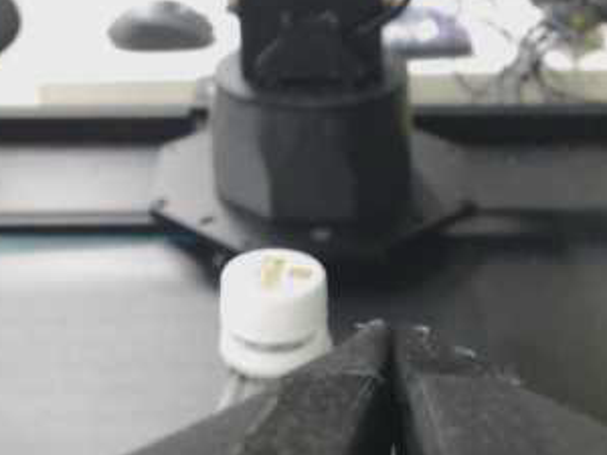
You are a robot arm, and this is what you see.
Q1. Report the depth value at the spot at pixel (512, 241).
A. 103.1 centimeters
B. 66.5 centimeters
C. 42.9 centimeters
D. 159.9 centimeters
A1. B

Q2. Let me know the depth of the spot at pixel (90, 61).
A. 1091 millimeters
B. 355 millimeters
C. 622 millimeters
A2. A

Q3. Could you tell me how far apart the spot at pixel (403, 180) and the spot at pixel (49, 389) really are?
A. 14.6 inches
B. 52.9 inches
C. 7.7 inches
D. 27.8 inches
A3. C

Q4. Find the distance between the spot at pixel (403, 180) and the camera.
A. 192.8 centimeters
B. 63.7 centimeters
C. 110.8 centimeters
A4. B

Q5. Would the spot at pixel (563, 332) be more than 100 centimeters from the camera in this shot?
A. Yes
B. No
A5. B

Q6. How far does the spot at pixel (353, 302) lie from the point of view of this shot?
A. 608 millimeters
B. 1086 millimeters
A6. A

